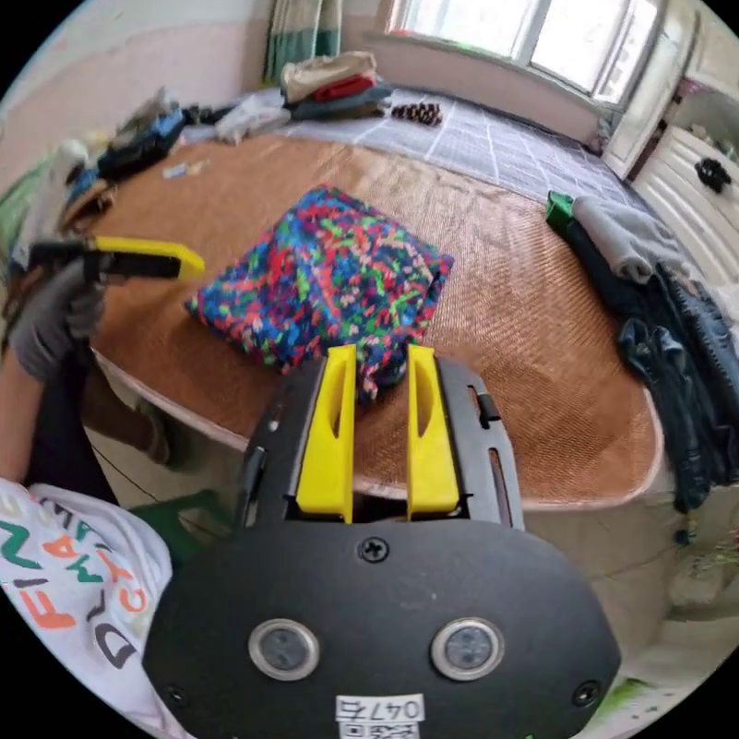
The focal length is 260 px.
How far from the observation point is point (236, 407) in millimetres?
286

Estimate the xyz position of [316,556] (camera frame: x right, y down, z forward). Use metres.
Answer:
(-0.012, 0.040, 0.048)

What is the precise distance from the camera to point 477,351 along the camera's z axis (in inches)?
13.38

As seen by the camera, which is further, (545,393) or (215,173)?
(215,173)

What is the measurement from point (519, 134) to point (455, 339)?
6.233 feet

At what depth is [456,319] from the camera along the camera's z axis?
363 mm

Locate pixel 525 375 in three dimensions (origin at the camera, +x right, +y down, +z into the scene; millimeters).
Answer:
(220, 10, 327)

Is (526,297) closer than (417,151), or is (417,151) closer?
(526,297)

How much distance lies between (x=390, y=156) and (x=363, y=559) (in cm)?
88.5

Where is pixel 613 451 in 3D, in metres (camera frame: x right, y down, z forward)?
(0.369, 0.134, 0.275)

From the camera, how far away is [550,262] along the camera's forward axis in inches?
17.99

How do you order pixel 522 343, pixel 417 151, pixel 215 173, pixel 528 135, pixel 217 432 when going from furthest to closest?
pixel 528 135 → pixel 417 151 → pixel 215 173 → pixel 522 343 → pixel 217 432

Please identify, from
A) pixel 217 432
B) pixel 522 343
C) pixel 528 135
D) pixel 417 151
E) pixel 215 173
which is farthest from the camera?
pixel 528 135

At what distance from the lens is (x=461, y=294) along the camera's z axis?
389 millimetres

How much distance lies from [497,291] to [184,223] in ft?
2.091

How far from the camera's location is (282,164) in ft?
1.789

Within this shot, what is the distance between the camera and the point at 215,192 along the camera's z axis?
1.549 ft

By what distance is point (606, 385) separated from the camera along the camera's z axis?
0.324 metres

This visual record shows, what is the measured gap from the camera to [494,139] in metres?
0.901

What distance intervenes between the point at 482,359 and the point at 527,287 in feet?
0.701

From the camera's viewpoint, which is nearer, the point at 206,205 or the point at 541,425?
the point at 541,425

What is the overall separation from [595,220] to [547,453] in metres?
0.539

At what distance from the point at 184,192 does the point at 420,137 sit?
2.786ft
